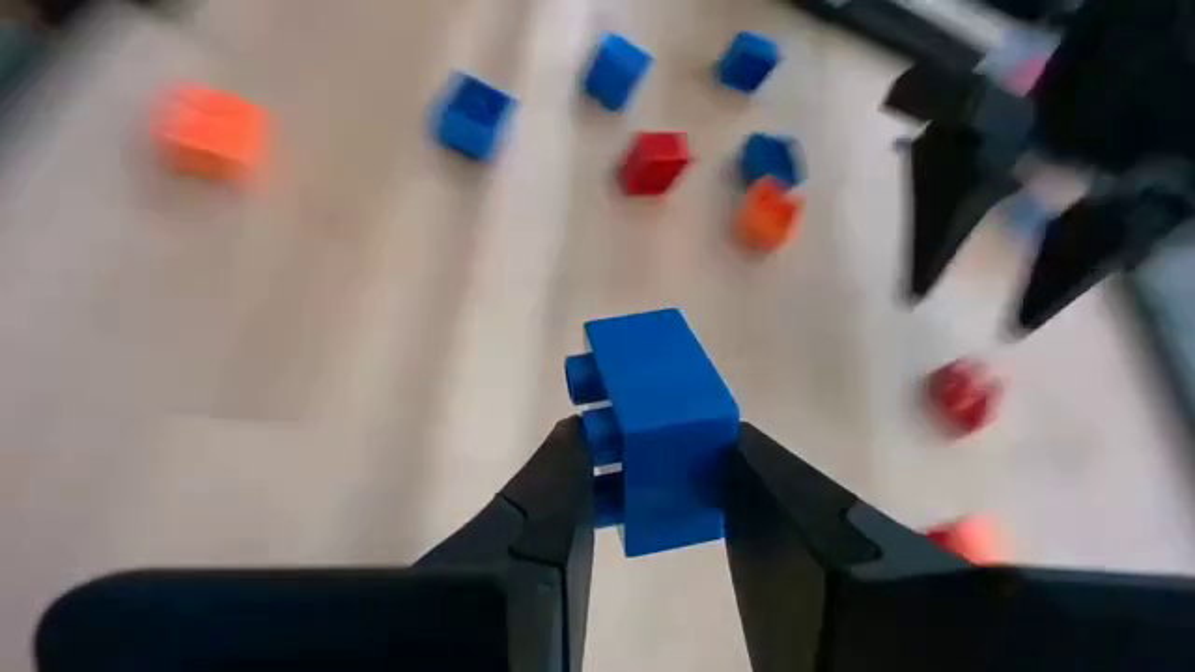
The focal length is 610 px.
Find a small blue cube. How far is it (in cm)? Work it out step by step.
Pixel: (620, 64)
Endpoints: (596, 99), (632, 42)
Apparent size = √((632 - 596)² + (99 - 42)²) = 67 px
True size ≈ 3.8 cm
Depth = focal length × true size / apparent size = 610 × 3.8 / 67 = 34.6 cm
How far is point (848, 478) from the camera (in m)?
0.32
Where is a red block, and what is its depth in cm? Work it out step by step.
Pixel: (658, 159)
Endpoints: (622, 164), (686, 164)
Apparent size = 686 - 622 = 64 px
True size ≈ 3.5 cm
Depth = focal length × true size / apparent size = 610 × 3.5 / 64 = 33.4 cm
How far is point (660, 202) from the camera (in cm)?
35.4
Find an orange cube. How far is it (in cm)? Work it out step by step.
Pixel: (213, 124)
Endpoints: (202, 177), (221, 91)
Apparent size = √((221 - 202)² + (177 - 91)²) = 88 px
True size ≈ 3.6 cm
Depth = focal length × true size / apparent size = 610 × 3.6 / 88 = 25.0 cm
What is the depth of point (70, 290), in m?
0.21
